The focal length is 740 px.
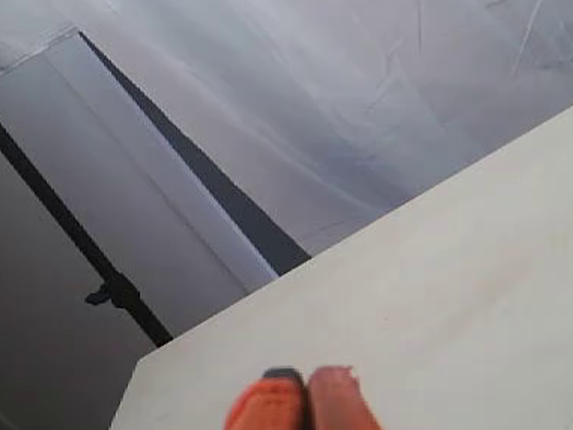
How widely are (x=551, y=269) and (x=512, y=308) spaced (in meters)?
0.039

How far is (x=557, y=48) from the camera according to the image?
2.613ft

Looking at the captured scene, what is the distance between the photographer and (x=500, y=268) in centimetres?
52.7

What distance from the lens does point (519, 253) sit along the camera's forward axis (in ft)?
1.725

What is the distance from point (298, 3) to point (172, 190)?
41.5 cm

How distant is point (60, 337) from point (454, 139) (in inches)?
30.29

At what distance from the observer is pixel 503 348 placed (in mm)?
452

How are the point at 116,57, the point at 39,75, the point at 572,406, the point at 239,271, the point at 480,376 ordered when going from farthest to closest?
the point at 239,271 > the point at 39,75 > the point at 116,57 > the point at 480,376 > the point at 572,406

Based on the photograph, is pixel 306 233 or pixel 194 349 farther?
pixel 306 233

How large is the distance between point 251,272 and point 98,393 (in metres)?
0.387

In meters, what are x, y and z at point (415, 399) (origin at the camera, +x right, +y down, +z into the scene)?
(0.082, 0.116, 0.464)

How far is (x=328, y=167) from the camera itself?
916mm

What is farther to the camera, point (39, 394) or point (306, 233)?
point (39, 394)

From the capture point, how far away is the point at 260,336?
2.250 ft

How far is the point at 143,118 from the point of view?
42.10 inches

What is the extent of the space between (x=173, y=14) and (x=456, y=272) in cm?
46.6

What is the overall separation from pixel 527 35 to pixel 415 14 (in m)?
0.121

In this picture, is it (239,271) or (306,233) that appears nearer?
(306,233)

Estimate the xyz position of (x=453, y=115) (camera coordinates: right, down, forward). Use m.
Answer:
(0.192, -0.115, 0.849)

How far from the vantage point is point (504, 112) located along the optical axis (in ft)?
2.749

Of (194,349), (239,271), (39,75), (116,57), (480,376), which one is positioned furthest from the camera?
(239,271)

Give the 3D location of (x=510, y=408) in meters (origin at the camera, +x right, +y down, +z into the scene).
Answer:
(0.123, 0.106, 0.406)

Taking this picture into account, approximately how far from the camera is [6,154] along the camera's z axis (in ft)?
2.759
